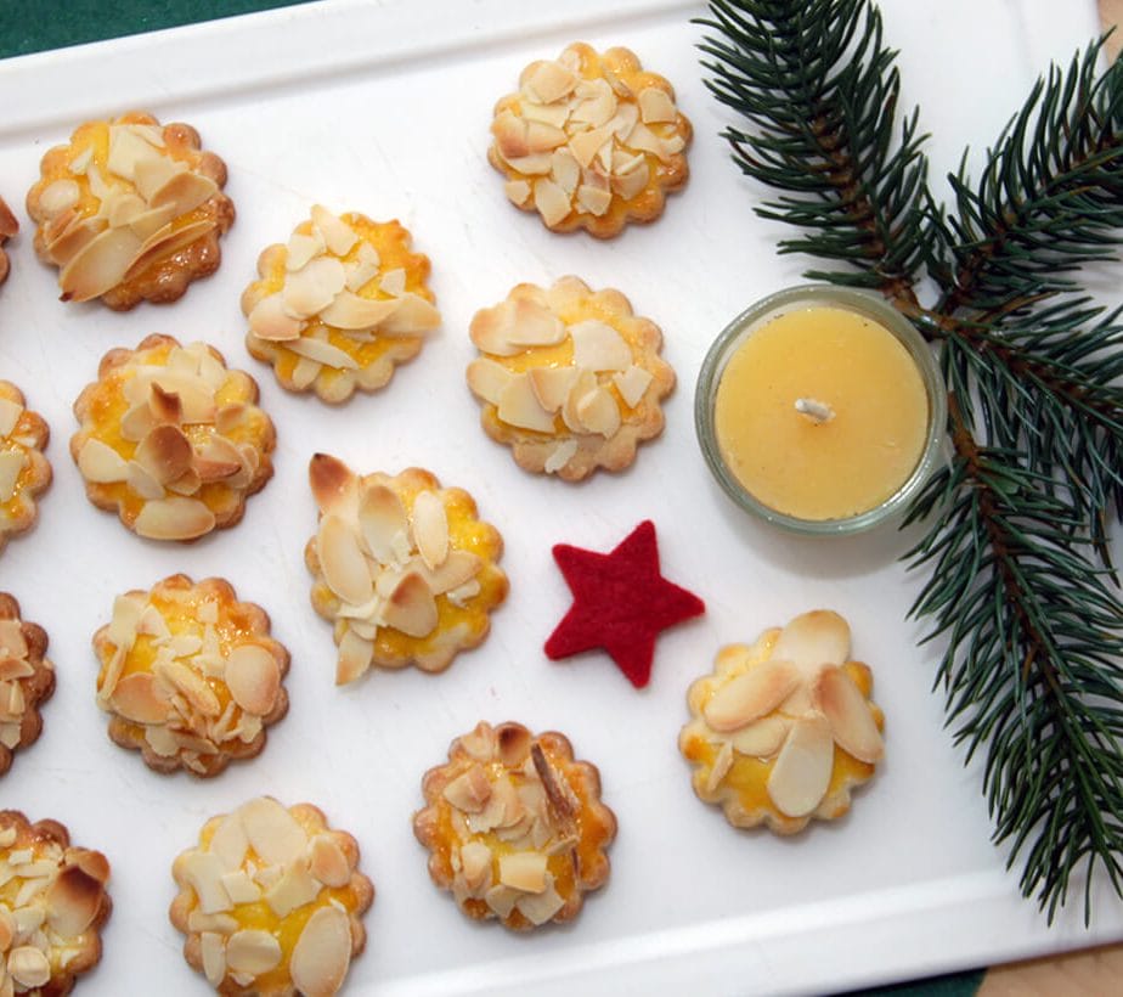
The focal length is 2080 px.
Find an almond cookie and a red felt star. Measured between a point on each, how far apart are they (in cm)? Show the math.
Almond cookie: pixel (401, 568), depth ~ 37.9 cm
Red felt star: pixel (619, 603), depth ~ 38.1 cm
Gap in the image plane ~ 4.0 cm
Depth gap = 38.1 - 37.9 = 0.2 cm
Distance = sqrt(gap in the image plane**2 + depth gap**2) = sqrt(4.0**2 + 0.2**2) = 4.0 cm
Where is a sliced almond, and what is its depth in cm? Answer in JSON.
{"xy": [802, 767], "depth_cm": 37.2}
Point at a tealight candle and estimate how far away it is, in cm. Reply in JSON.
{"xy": [822, 410], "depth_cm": 35.9}
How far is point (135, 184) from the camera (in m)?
0.386
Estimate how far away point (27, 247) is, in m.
0.397
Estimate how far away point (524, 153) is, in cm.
38.4
